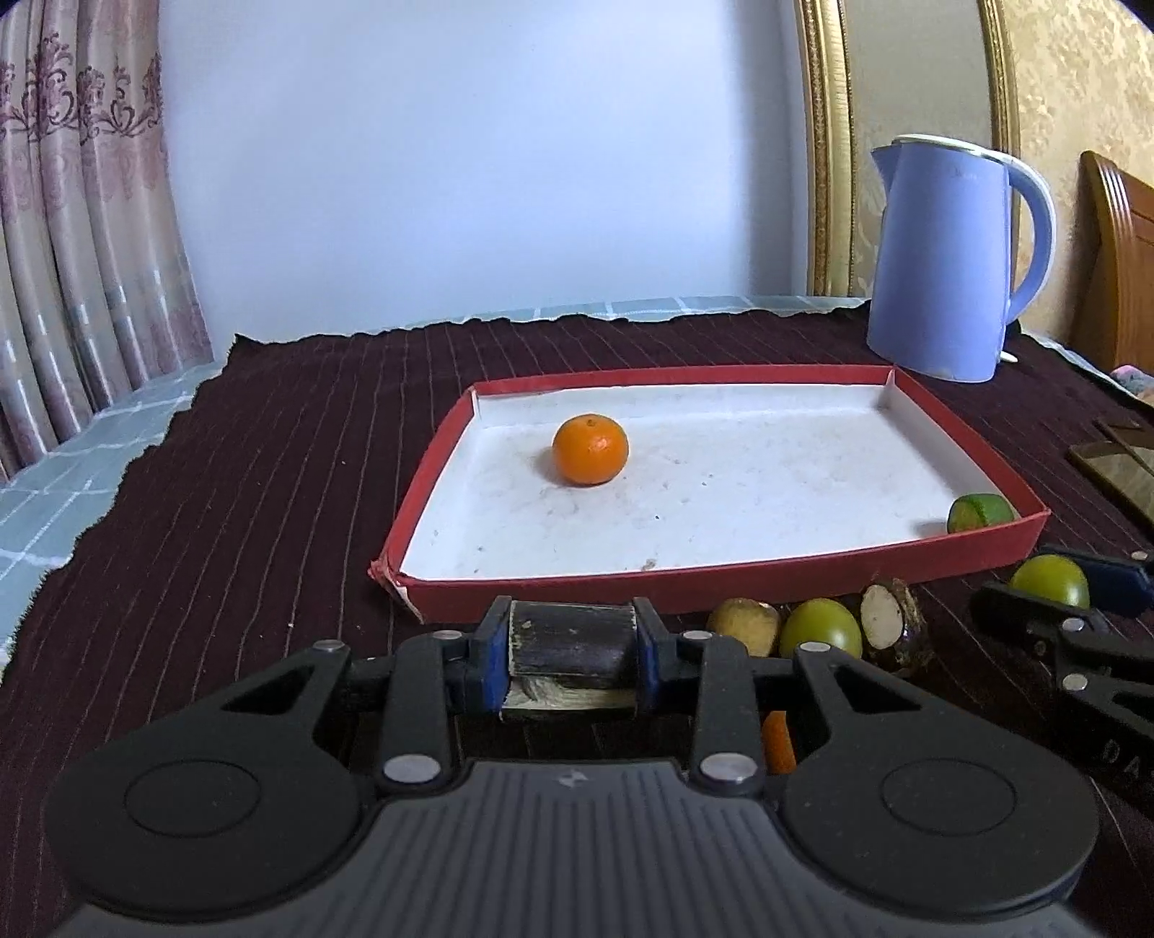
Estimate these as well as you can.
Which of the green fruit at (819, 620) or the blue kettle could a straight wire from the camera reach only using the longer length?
the blue kettle
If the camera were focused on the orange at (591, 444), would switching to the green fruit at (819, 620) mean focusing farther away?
no
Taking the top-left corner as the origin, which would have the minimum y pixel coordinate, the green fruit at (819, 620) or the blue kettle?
the blue kettle
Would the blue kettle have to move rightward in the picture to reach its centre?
no
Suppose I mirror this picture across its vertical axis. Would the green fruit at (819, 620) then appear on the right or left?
left
